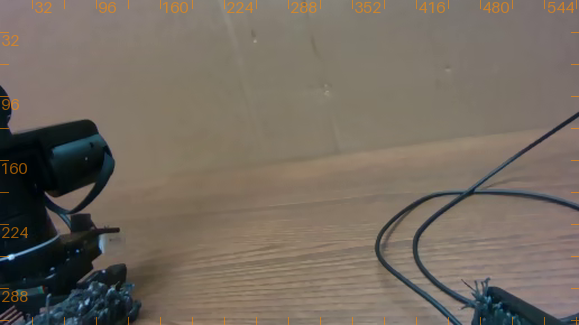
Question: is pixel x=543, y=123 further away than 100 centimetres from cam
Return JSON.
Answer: {"result": false}

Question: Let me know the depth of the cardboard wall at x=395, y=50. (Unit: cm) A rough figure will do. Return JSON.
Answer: {"result_cm": 54}

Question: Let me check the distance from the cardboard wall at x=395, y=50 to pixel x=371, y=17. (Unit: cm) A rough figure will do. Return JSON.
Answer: {"result_cm": 6}

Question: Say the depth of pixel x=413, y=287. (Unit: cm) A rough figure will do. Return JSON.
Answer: {"result_cm": 32}

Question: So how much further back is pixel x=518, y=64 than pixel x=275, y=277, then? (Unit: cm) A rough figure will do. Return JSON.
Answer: {"result_cm": 10}

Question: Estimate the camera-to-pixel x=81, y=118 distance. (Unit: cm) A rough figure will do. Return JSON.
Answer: {"result_cm": 80}

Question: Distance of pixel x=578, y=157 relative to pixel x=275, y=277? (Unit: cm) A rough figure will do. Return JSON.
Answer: {"result_cm": 39}

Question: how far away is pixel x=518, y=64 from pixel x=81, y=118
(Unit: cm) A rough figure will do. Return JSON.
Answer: {"result_cm": 82}

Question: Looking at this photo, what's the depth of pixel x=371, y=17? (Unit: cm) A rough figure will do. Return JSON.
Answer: {"result_cm": 53}

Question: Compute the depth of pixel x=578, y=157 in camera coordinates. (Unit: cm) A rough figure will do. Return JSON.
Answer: {"result_cm": 42}

